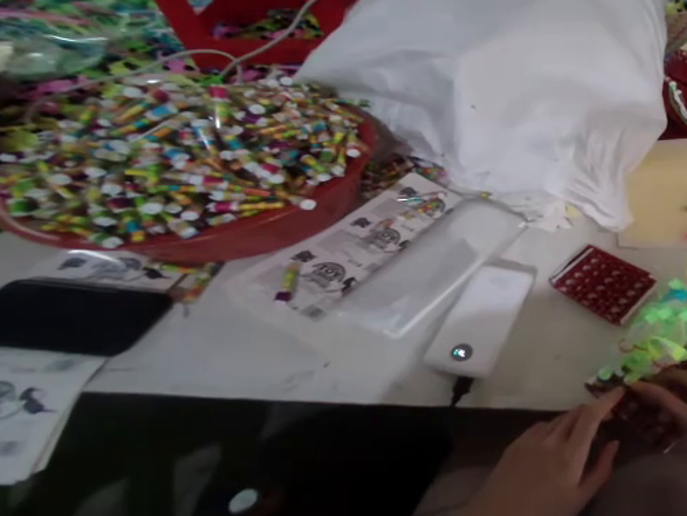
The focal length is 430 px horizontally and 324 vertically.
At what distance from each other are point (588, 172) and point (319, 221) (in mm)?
361

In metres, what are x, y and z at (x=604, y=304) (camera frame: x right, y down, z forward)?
(0.270, 0.089, 0.466)

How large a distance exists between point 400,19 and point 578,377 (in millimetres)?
582

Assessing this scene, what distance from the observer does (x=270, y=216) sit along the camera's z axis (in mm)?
545

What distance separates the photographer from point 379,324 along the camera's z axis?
1.769 feet

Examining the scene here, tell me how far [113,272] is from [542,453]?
0.55 m

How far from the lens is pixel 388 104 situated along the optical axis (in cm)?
64.2

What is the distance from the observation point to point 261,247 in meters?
0.66

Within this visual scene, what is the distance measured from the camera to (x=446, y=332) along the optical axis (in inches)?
19.62

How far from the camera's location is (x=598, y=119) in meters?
0.43

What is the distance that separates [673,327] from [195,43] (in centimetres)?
94.3

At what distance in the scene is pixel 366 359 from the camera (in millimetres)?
529

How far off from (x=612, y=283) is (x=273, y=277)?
388 millimetres

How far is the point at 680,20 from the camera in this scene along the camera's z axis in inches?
28.20

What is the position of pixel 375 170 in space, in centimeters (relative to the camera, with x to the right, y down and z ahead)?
(3.0, -16.4, 69.8)

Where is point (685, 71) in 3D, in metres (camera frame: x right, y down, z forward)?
(0.573, -0.458, 0.601)

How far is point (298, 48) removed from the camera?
35.01 inches
